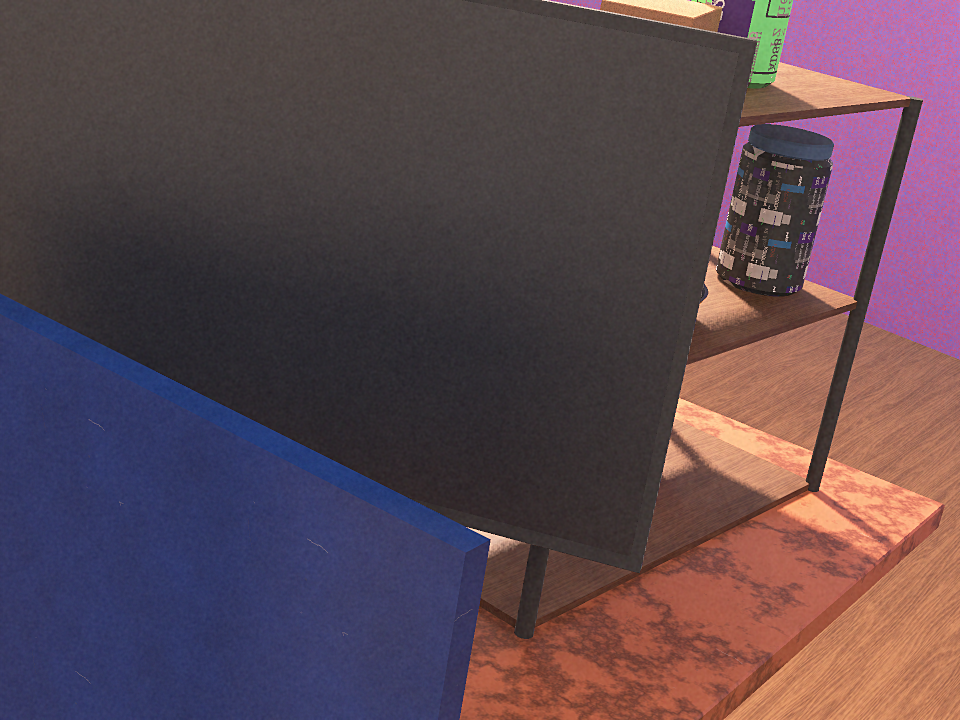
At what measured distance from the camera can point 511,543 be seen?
1.248 m

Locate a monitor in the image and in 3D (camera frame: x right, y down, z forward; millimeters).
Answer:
(387, 230), at (-63, -88, 966)

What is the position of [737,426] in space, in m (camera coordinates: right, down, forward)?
(0.290, 0.075, 1.593)

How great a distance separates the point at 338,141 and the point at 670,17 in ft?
1.013

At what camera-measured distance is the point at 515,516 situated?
39.79 inches

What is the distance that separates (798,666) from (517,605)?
5.115 feet

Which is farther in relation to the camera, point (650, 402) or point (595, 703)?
point (595, 703)

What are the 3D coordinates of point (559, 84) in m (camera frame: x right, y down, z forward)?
(0.051, -0.176, 0.902)

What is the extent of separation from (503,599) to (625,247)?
365 millimetres

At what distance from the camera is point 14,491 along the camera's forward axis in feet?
2.863

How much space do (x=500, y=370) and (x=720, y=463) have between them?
55.9 centimetres

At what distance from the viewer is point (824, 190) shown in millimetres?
1334

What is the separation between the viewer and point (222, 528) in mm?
761

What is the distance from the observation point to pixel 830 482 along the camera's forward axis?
1.489 m

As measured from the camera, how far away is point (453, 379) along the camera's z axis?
989mm

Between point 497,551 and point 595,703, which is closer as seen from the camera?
point 595,703

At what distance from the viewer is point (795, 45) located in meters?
4.540

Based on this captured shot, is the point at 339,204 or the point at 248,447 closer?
the point at 248,447
